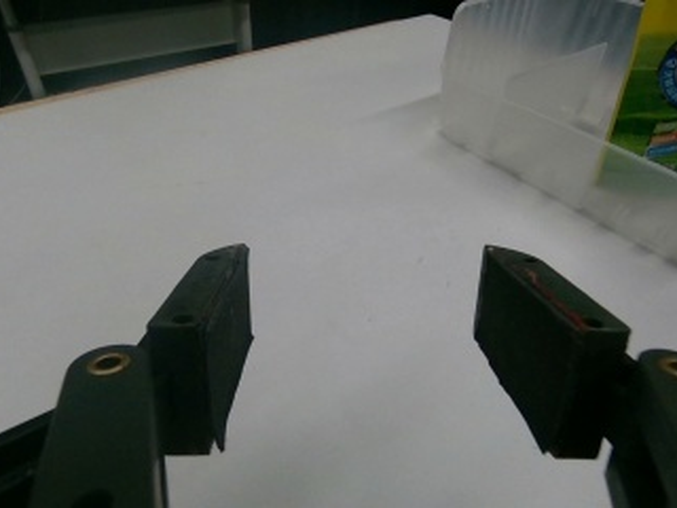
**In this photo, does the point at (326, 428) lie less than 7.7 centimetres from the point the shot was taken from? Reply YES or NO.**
NO

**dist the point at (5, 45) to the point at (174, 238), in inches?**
60.7 inches

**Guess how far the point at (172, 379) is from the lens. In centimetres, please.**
7.0 centimetres

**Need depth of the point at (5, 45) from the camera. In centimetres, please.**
134.0 centimetres

